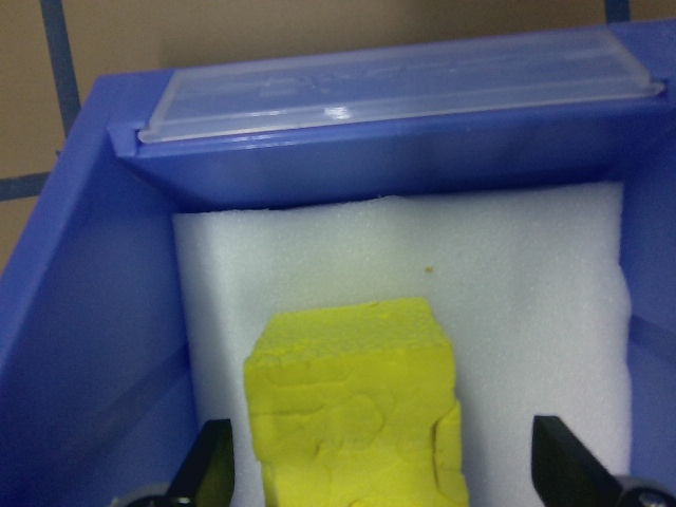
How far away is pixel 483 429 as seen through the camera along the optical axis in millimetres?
194

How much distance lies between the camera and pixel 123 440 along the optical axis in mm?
147

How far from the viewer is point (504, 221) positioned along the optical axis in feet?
0.60

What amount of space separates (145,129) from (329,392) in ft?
0.32

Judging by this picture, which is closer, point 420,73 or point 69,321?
point 69,321

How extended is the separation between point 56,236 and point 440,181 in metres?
0.12

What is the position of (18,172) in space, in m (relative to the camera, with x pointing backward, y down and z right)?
(-0.225, -0.038, -0.149)

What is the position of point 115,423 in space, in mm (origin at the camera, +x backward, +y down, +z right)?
(-144, 50, -67)

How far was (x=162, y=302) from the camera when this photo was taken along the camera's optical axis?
17.7 centimetres

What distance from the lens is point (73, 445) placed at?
0.409 feet

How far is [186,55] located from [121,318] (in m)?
0.12

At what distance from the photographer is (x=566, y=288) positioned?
18.6 centimetres

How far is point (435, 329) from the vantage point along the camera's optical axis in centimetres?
14.5

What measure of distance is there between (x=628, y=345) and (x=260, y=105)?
16.2cm

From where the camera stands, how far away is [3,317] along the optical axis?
11.2 cm

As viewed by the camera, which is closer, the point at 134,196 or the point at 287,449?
the point at 287,449

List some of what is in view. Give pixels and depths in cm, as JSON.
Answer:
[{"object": "yellow block", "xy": [354, 406], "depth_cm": 13.4}]

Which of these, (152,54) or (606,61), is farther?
(152,54)
